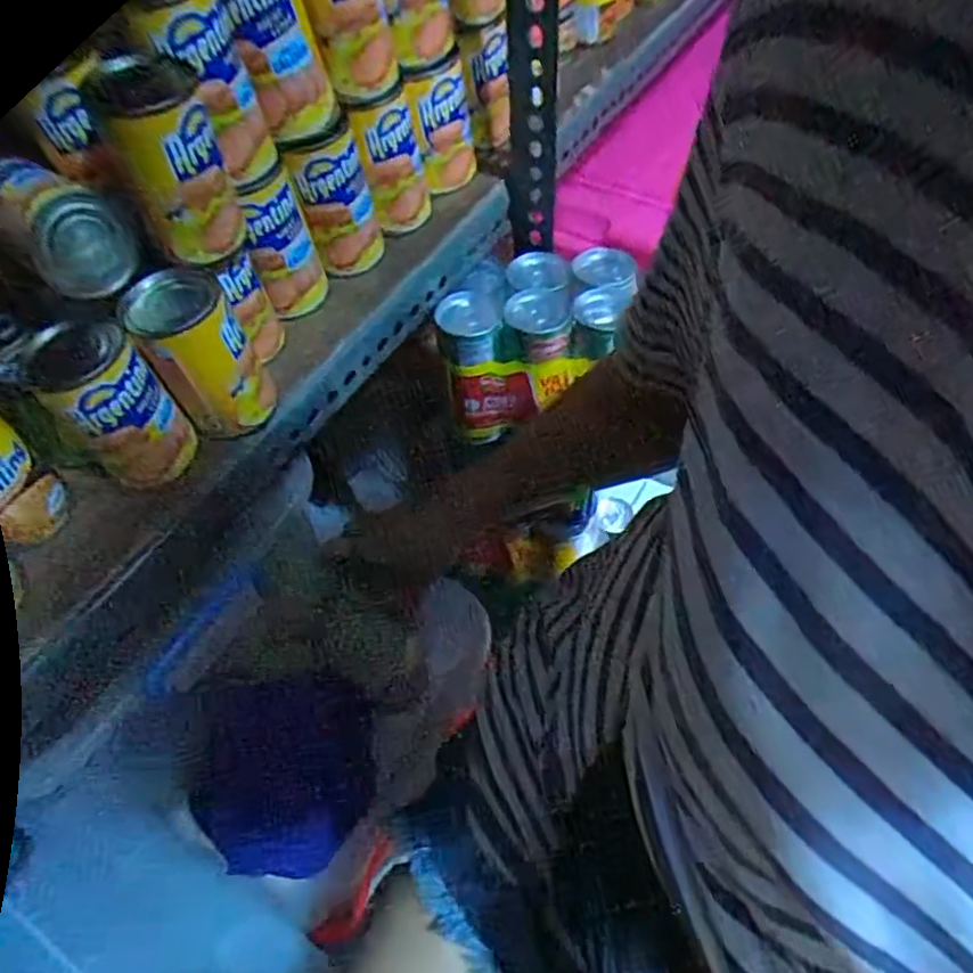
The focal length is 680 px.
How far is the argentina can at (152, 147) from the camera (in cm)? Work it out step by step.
Edges: (125, 58), (218, 262)
Actual size ≈ 11.8 cm
Apparent size = √((218 − 125)² + (262 − 58)²) = 224 px
Depth = focal length × actual size ÷ apparent size = 680 × 11.8 ÷ 224 = 35.8 cm
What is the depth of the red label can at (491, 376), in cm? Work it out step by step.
Edges: (462, 290), (499, 440)
Actual size ≈ 12.6 cm
Apparent size = √((499 − 462)² + (440 − 290)²) = 154 px
Depth = focal length × actual size ÷ apparent size = 680 × 12.6 ÷ 154 = 55.6 cm
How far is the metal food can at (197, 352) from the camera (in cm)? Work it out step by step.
Edges: (149, 275), (254, 431)
Actual size ≈ 10.8 cm
Apparent size = √((254 − 149)² + (431 − 275)²) = 188 px
Depth = focal length × actual size ÷ apparent size = 680 × 10.8 ÷ 188 = 39.1 cm
